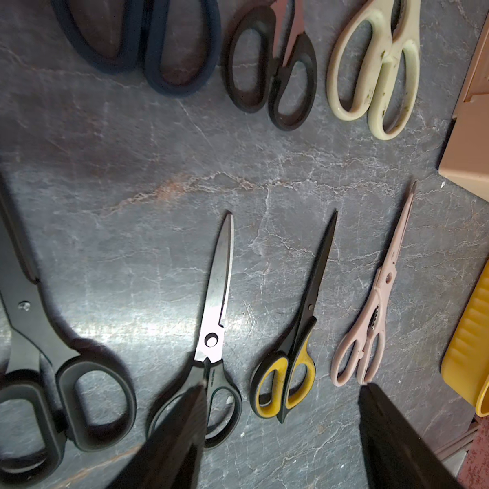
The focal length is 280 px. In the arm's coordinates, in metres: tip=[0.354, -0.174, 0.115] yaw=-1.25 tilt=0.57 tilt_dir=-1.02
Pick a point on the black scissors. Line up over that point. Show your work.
Black scissors: at (143, 34)
Going straight down, the gripper lands at: (198, 278)
Offset right in the picture: about -0.015 m
Offset up in the picture: about 0.121 m
Picture right, in the arm's axes = (cos(yaw), sin(yaw)) = (cos(-1.25), sin(-1.25)) = (0.315, -0.949)
Picture up, in the arm's axes = (-sin(yaw), cos(yaw)) = (0.949, 0.315)
Move = offset right * picture right + offset up * picture up = -0.015 * (0.315, -0.949) + 0.121 * (0.949, 0.315) = (0.110, 0.052) m
Target = tip + move = (0.354, -0.174) + (0.110, 0.052) = (0.464, -0.122) m
Length of the move = sqrt(0.110^2 + 0.052^2) = 0.122 m
Already lined up (within 0.02 m)? 0.122 >= 0.02, so no
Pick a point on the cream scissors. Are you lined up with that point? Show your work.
Cream scissors: at (368, 328)
Going straight down, the gripper lands at: (198, 278)
Offset right in the picture: about 0.169 m
Offset up in the picture: about -0.099 m
Picture right, in the arm's axes = (cos(yaw), sin(yaw)) = (cos(-1.25), sin(-1.25)) = (0.315, -0.949)
Picture up, in the arm's axes = (-sin(yaw), cos(yaw)) = (0.949, 0.315)
Move = offset right * picture right + offset up * picture up = 0.169 * (0.315, -0.949) + (-0.099) * (0.949, 0.315) = (-0.041, -0.192) m
Target = tip + move = (0.354, -0.174) + (-0.041, -0.192) = (0.313, -0.366) m
Length of the move = sqrt((-0.041)^2 + (-0.192)^2) = 0.196 m
Lined up (within 0.02 m)? 0.196 >= 0.02, so no
